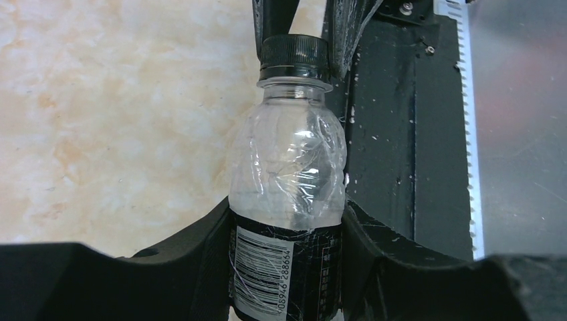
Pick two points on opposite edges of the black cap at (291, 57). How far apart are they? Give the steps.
Physical size ≈ 2.7 cm
Edge pixels: (261, 56), (328, 59)
Size in pixels = √((328 - 261)² + (59 - 56)²) = 67 px
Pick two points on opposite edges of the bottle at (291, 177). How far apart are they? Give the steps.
Physical size ≈ 4.3 cm
Edge pixels: (232, 176), (343, 179)
Size in pixels = √((343 - 232)² + (179 - 176)²) = 111 px
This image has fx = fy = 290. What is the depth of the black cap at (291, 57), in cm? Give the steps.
Depth = focal length · physical size / size in pixels = 290 · 2.7 / 67 = 11.7 cm
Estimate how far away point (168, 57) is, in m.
0.26
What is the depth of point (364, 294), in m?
0.08
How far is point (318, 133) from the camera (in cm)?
10.7
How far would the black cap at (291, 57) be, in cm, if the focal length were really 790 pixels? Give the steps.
Depth = focal length · physical size / size in pixels = 790 · 2.7 / 67 = 31.8 cm
